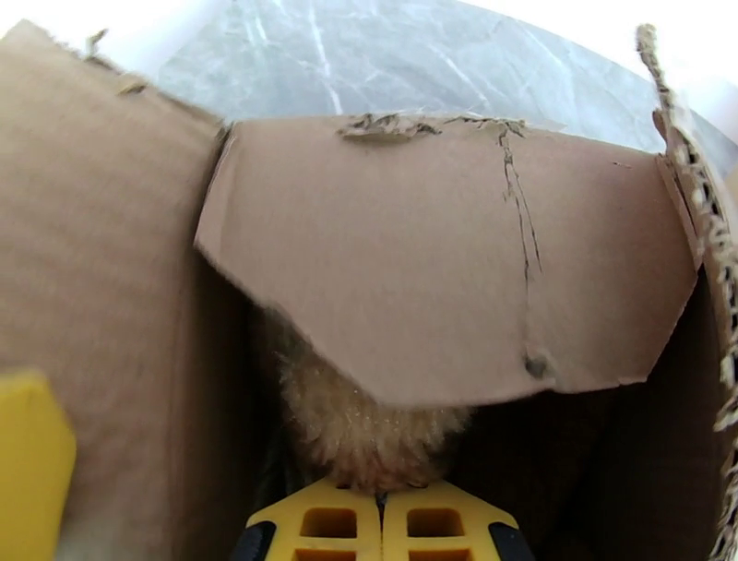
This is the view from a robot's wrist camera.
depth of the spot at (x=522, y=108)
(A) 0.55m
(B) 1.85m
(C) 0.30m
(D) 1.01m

C

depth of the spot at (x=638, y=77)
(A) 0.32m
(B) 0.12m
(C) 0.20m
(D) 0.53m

A

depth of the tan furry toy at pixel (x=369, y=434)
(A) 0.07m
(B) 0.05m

A

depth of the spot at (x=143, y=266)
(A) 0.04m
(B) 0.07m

B

